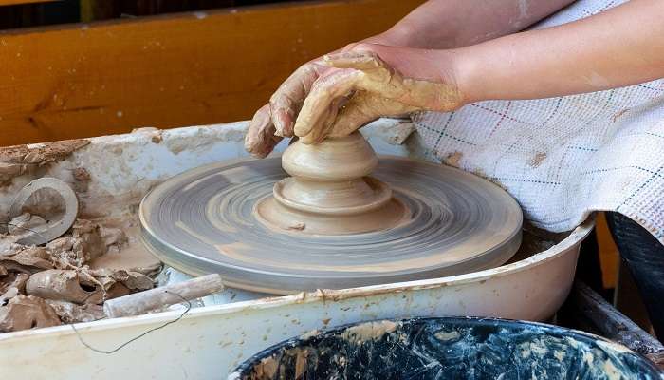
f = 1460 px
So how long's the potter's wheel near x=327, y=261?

332 mm

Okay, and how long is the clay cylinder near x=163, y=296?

94 mm

